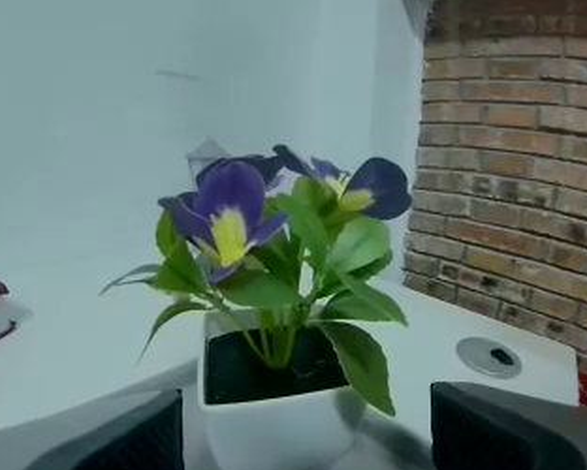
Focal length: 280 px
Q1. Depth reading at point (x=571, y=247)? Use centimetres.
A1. 45.2 cm.

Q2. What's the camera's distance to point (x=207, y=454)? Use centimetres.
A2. 11.6 cm.

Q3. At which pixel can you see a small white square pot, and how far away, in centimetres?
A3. (x=269, y=422), 9.2 cm

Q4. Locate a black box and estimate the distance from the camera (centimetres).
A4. I can't find the black box in this picture.

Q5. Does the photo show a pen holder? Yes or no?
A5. No.

